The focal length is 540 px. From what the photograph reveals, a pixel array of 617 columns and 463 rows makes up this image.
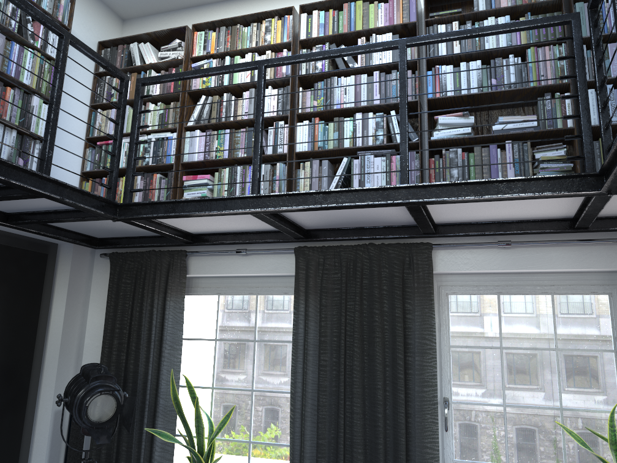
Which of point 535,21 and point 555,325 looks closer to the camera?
point 535,21

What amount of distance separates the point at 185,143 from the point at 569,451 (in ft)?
10.6

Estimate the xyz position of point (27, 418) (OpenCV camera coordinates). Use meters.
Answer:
(-1.99, 1.32, 3.90)

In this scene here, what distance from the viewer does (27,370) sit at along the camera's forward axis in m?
3.91

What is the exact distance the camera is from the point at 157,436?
3.61m

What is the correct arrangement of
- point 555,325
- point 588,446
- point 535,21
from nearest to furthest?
1. point 535,21
2. point 588,446
3. point 555,325

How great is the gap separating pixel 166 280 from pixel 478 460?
95.8 inches

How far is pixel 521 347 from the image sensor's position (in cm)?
339

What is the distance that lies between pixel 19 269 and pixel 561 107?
3.76 m

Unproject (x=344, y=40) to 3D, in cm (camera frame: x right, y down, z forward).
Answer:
(26, -137, 385)

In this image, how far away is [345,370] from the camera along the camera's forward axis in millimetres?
3503

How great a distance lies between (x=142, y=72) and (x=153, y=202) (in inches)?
63.9

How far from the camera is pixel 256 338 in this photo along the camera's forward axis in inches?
157

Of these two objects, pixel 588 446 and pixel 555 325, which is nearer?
pixel 588 446

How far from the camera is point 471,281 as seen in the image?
357 cm

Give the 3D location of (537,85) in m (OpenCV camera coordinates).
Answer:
(1.39, -0.89, 3.26)

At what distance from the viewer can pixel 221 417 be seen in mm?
3958

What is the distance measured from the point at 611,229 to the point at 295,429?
7.50ft

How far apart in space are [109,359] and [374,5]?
3.21 meters

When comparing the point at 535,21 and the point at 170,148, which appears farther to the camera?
the point at 170,148

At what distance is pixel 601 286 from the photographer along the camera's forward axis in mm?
3307

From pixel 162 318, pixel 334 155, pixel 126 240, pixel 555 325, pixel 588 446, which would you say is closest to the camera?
pixel 588 446

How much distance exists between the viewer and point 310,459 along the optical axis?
11.3 ft
